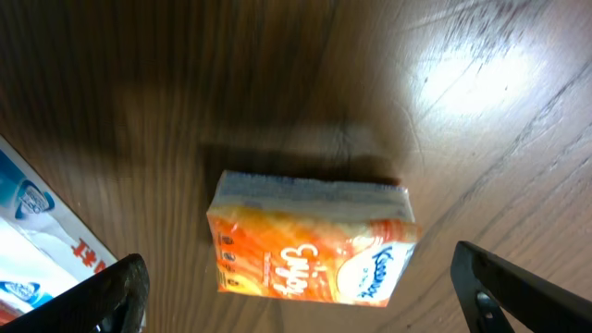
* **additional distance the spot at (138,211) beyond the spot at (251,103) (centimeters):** 3
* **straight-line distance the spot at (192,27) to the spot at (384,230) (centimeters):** 9
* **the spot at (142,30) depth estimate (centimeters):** 9
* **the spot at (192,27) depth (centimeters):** 9
